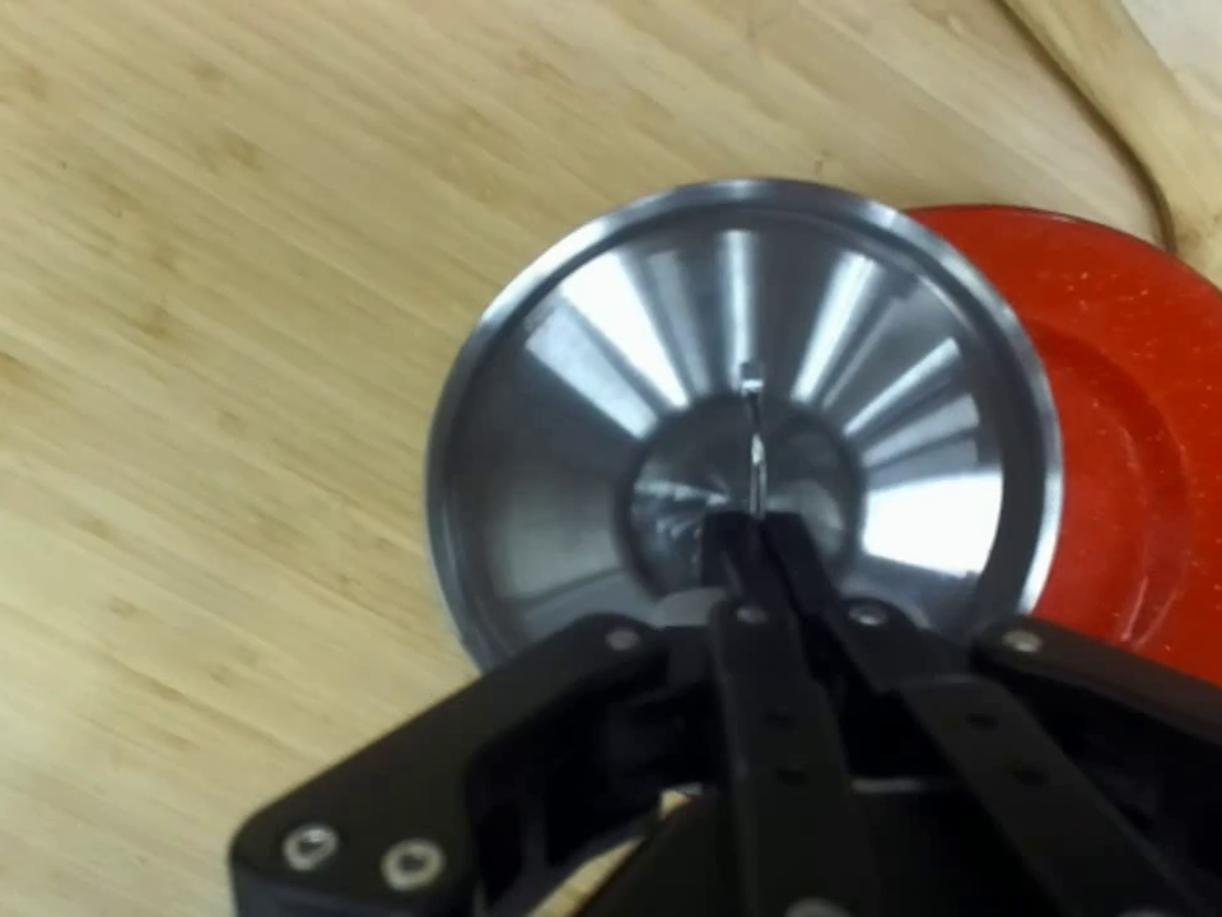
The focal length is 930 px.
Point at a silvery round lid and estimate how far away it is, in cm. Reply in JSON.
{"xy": [750, 313], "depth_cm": 17.7}
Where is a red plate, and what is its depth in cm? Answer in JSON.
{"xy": [1185, 533], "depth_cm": 31.8}
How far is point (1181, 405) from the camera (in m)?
0.301
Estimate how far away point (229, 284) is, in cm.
33.2
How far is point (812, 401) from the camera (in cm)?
18.0
